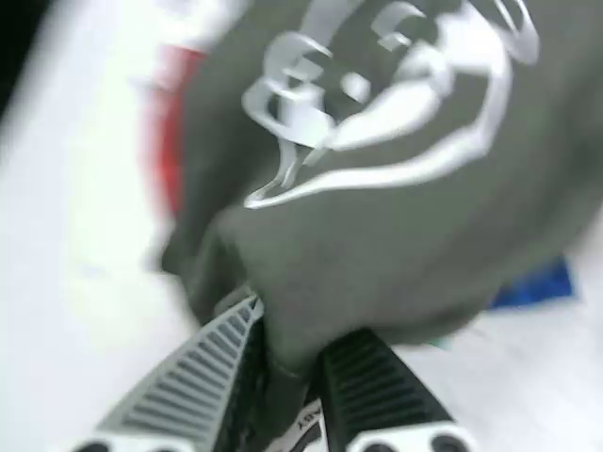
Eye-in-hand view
Operator: depth of point (519, 326)
No need to be exact.
Robot: ~243 mm
Operator: How far off is point (122, 429) from whoever took this picture? No need to be exact.
Robot: ~76 mm
Operator: Depth reading at point (32, 365)? No need to be exact.
Robot: ~372 mm
Operator: Is point (398, 427) less than 30 mm from the camera? True or false?
Robot: false
Operator: dist point (440, 397) to point (398, 427)? No need to be exact.
Robot: ~201 mm
Operator: Work out how far point (160, 58) is from the camera's viewpoint. No need to be exact.
Robot: ~333 mm
